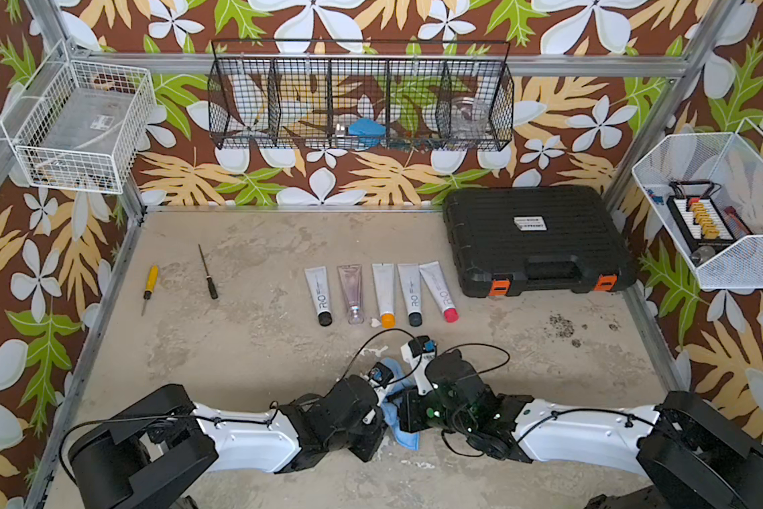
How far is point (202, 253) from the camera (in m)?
1.143
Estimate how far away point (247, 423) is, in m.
0.560
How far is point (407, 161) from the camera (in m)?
1.165
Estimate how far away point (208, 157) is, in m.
1.156
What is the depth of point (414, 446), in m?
0.845
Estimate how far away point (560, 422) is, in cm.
57.9
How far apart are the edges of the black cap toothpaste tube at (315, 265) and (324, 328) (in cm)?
16.2
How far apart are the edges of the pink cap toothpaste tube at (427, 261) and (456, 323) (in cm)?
16.2
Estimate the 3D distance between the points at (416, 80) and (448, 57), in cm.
7.4
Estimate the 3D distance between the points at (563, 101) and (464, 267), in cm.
40.4
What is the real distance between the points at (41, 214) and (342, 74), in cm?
61.5
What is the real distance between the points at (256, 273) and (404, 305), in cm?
34.4
